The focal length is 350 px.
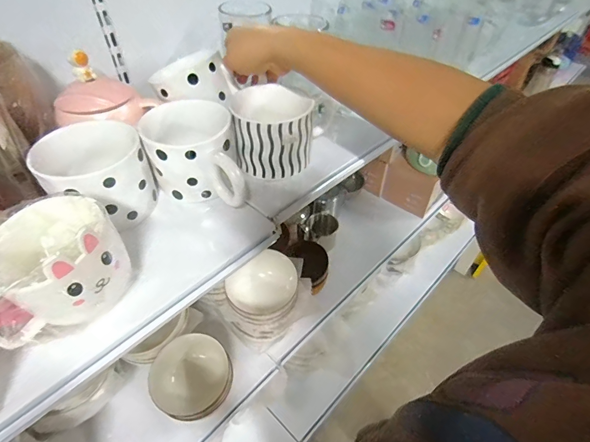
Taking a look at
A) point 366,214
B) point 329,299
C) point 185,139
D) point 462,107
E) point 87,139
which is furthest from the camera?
point 366,214

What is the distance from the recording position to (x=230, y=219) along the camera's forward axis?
38.8 centimetres

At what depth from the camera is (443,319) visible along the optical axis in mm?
1457

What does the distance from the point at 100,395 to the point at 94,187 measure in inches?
15.92

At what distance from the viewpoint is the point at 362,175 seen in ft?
3.20

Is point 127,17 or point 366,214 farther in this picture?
point 366,214

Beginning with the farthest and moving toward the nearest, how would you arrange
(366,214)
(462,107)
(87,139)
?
(366,214)
(87,139)
(462,107)

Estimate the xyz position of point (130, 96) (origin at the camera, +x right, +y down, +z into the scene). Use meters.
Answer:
(-0.192, -0.146, 0.407)

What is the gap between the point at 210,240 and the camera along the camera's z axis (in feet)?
1.22

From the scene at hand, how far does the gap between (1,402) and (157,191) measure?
22.7cm

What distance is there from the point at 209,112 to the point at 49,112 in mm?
172

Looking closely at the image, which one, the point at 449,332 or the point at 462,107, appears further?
the point at 449,332

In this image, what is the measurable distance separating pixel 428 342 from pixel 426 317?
0.11m

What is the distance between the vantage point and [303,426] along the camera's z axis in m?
0.94

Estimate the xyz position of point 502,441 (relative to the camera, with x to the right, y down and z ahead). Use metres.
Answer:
(0.118, 0.125, 0.198)

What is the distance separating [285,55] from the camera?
348 millimetres

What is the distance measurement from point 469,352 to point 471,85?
1.32m

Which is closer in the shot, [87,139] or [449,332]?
[87,139]

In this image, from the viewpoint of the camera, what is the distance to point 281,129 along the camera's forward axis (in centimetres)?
37.8

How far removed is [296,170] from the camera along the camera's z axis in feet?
1.39

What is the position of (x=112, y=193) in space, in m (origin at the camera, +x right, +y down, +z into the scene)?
(-0.173, -0.027, 0.331)

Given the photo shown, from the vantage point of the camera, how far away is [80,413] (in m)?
0.53

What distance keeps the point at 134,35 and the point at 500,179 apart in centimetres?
46.4
